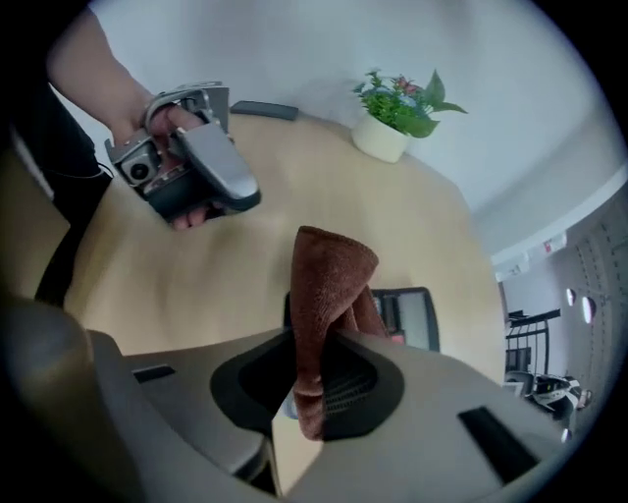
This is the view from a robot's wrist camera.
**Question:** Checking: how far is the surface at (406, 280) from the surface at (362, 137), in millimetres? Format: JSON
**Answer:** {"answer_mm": 305}

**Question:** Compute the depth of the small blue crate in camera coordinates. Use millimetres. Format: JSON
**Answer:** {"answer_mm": null}

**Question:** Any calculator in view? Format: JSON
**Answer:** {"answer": true}

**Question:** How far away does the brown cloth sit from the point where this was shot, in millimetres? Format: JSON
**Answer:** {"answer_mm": 102}

